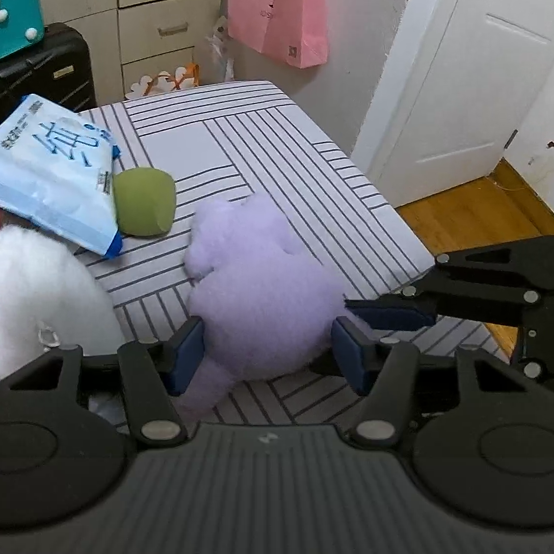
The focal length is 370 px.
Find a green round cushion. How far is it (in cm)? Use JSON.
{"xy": [146, 201], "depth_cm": 19.2}
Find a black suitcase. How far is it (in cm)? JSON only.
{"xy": [31, 78], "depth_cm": 59.8}
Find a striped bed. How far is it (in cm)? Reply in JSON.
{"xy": [262, 147], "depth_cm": 28.2}
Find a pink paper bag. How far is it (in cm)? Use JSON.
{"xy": [277, 0], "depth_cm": 70.4}
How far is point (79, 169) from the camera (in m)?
0.168
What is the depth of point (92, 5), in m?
0.743
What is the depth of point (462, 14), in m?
0.594
